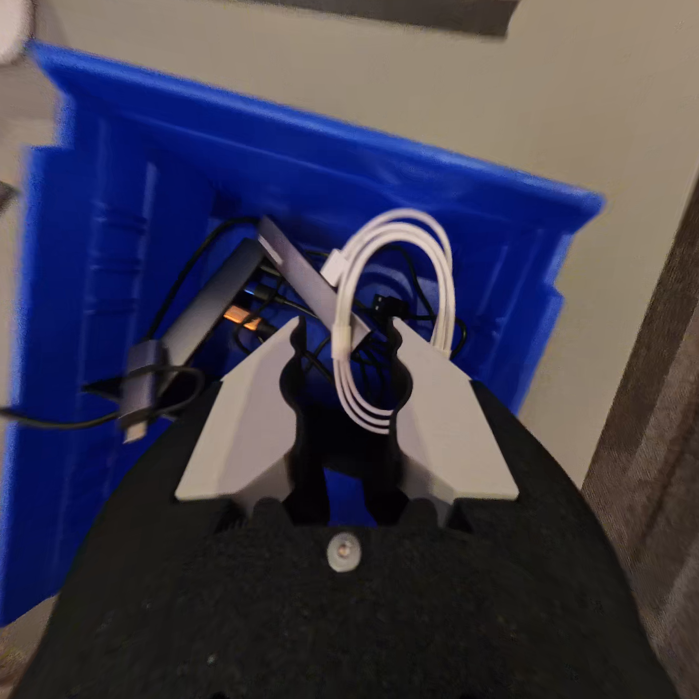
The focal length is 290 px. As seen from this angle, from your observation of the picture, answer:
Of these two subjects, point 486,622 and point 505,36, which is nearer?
point 486,622

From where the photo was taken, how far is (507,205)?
11.6cm

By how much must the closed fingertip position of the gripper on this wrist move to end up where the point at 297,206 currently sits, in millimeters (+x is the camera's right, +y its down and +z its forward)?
(-33, -76, 35)

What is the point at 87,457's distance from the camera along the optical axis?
0.584ft

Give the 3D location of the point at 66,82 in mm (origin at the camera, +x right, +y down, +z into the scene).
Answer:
(-111, -105, 115)

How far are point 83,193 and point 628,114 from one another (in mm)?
305

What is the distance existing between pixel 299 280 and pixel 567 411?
212 mm

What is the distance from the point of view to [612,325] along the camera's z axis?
20.2 cm

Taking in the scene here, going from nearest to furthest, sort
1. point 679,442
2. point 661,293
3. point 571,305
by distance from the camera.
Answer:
1. point 571,305
2. point 661,293
3. point 679,442

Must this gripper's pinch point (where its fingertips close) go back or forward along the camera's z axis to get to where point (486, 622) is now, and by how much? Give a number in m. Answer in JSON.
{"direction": "back", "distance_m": 0.110}

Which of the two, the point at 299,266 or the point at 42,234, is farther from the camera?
the point at 299,266

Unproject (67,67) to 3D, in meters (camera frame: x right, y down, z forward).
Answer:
(-0.103, -0.103, 0.108)

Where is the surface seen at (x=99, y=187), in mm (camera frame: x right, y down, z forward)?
(-118, -76, 138)

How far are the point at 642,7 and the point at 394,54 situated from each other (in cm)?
14.4

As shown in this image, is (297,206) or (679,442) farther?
(679,442)

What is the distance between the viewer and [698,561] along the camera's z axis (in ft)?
2.960

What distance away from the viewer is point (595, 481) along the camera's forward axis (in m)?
0.894

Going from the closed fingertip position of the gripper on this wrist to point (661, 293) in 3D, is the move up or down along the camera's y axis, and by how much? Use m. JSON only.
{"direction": "up", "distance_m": 0.137}

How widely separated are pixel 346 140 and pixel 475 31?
16.2 cm

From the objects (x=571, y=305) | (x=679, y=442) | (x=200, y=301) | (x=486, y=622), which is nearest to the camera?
(x=486, y=622)

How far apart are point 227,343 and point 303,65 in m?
0.196

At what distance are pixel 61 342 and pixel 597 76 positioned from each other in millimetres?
337

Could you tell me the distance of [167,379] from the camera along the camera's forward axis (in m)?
0.151

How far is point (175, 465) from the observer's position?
0.068m

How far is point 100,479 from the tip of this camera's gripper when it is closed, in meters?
0.194

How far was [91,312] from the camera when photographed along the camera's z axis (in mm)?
153

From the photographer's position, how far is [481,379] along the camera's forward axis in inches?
5.56
